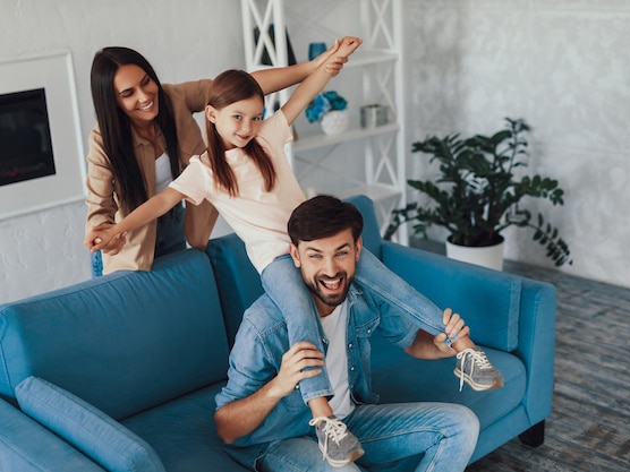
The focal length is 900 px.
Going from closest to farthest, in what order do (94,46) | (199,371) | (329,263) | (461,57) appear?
(329,263) < (199,371) < (94,46) < (461,57)

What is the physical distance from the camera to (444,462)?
2.39m

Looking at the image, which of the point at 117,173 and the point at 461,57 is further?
the point at 461,57

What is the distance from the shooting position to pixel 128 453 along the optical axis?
6.57ft

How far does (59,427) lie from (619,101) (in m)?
3.12

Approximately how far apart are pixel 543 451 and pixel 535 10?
7.63 feet

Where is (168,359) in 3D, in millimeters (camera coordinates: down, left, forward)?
(373, 443, 2722)

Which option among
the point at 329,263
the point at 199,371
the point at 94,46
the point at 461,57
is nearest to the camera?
the point at 329,263

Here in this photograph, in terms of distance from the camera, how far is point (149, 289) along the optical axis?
8.96 ft

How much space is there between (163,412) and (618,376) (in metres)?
1.90

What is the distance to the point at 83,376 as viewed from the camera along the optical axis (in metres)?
2.53

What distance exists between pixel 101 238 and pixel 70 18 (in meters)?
1.64

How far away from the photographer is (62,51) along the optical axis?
3.85 metres

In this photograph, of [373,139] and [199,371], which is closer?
[199,371]

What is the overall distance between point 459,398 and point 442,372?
6.0 inches

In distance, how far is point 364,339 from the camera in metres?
2.54

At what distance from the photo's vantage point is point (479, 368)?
96.5 inches

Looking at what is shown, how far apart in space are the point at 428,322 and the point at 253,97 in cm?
80

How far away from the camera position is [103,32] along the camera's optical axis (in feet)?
13.1

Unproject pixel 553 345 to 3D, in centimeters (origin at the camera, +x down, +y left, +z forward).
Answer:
(36, -79, 300)

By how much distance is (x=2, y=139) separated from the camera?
3.79 m

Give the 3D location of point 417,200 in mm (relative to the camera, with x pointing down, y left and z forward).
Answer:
(-209, -610, 5386)

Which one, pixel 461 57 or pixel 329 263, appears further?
pixel 461 57
